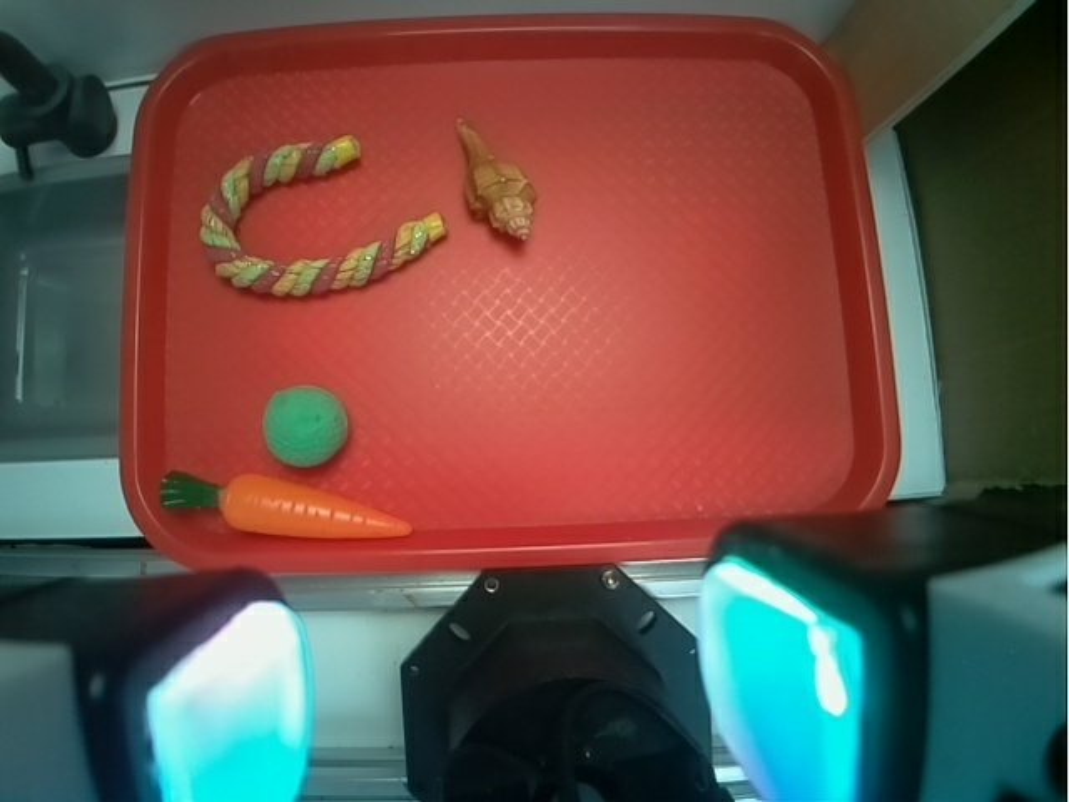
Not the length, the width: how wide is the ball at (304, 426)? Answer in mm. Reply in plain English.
To grasp the ball at (304, 426), the gripper must open about 38 mm.
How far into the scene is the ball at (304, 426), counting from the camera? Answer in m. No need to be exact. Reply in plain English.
The distance between the lens and the ball at (304, 426) is 0.25 m.
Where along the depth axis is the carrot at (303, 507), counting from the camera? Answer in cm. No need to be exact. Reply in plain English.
The z-distance from the camera to the carrot at (303, 507) is 26 cm.
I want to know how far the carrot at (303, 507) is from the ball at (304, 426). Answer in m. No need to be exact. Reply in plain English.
Going straight from the carrot at (303, 507) to the ball at (304, 426) covers 0.04 m.
